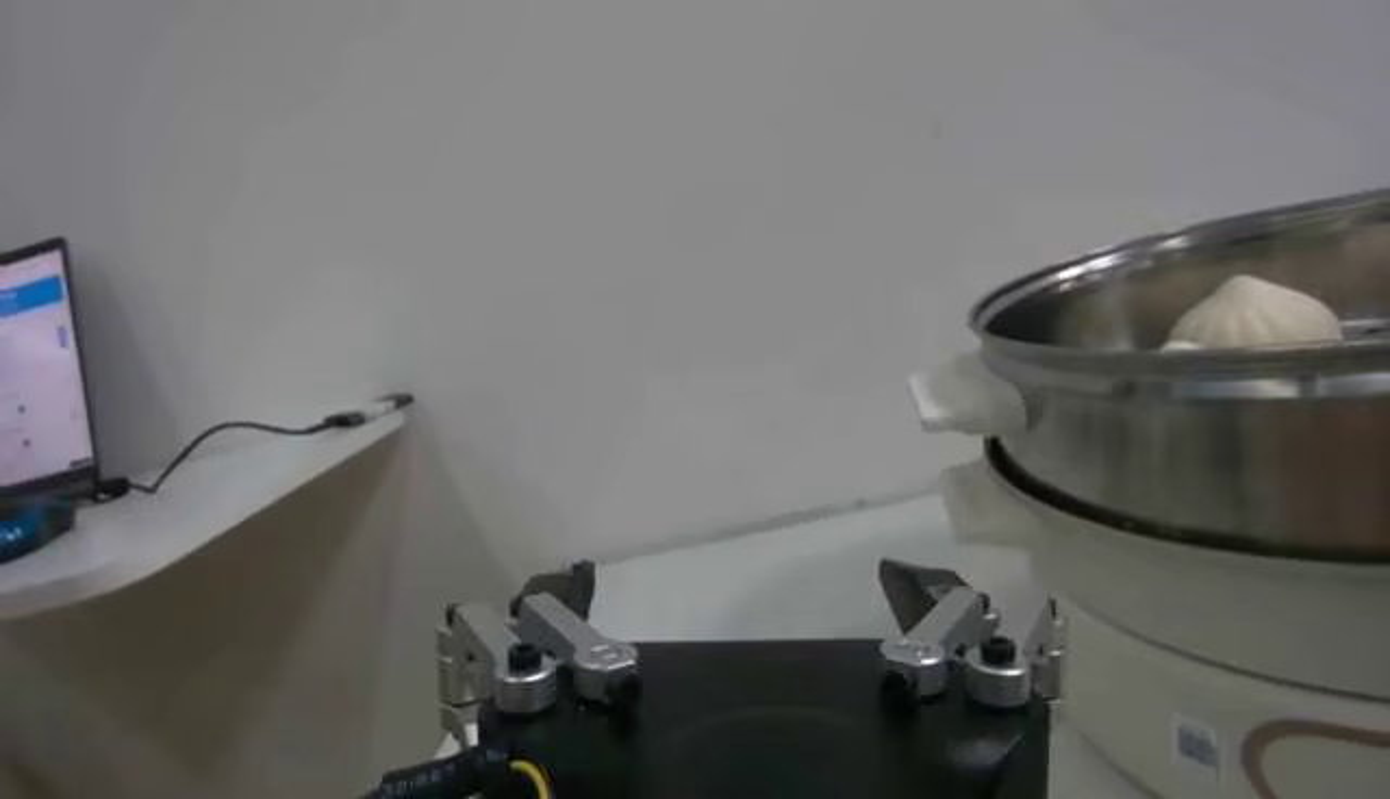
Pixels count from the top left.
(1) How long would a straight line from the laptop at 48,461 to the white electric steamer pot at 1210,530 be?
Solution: ~93.5cm.
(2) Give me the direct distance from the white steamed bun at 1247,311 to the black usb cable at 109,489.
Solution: ~86.8cm.
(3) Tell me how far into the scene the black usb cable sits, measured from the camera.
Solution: ~63.5cm.
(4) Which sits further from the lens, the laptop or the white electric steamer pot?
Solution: The laptop.
